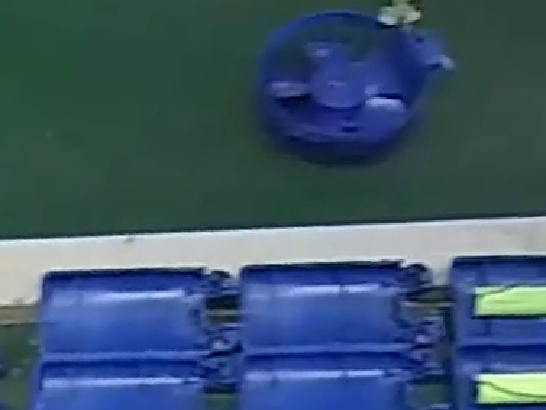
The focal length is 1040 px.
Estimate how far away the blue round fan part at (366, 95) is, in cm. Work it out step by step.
Edges: (257, 67), (452, 66)
Actual size ≈ 10.7 cm
Size in the image = sqrt((452 - 257)^2 + (67 - 66)^2) = 195 px
Depth = focal length * actual size / size in the image = 1040 * 10.7 / 195 = 57.1 cm
